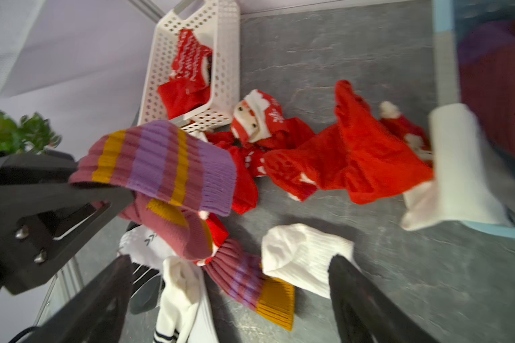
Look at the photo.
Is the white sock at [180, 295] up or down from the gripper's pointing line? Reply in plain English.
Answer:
For pointing at the white sock at [180, 295], the required vertical shift in the gripper frame is down.
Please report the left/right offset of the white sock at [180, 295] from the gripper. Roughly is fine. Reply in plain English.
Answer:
Relative to the jaws, the side-to-side position of the white sock at [180, 295] is 7 cm left.
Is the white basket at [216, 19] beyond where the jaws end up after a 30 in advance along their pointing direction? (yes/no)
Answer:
no
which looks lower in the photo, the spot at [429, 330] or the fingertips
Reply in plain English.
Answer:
The spot at [429, 330] is lower in the photo.
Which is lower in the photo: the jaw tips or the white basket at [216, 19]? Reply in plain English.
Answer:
In the photo, the jaw tips appear lower than the white basket at [216, 19].
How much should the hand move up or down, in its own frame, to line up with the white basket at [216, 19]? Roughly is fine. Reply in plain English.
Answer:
For the arm to point straight at the white basket at [216, 19], its up/down shift in the tool frame is 9 cm up.
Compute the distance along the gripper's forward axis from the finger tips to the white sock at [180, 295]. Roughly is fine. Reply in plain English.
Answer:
The forward offset of the white sock at [180, 295] from the gripper's fingertips along the gripper's axis is 13 cm.
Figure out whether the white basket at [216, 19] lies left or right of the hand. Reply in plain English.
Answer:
To bring the tool in line with the white basket at [216, 19], nudge it left.
